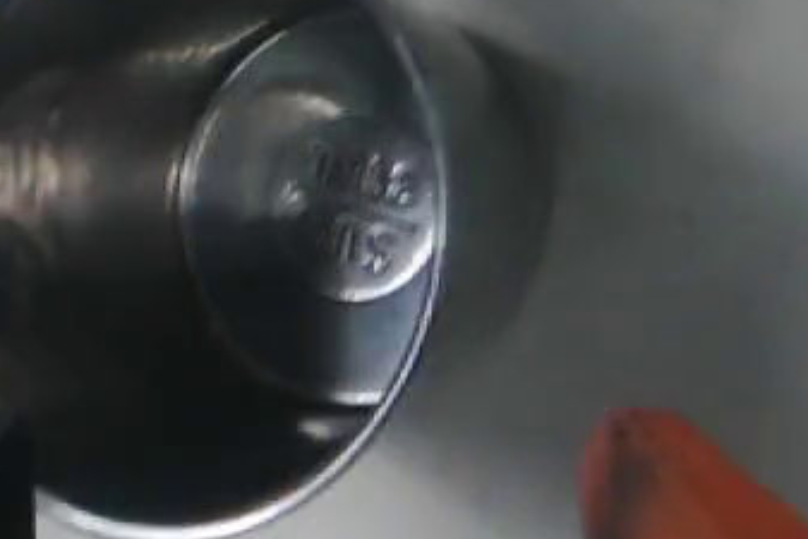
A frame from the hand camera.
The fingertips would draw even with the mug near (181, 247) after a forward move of 10.3 cm.
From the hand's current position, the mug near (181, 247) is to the left.
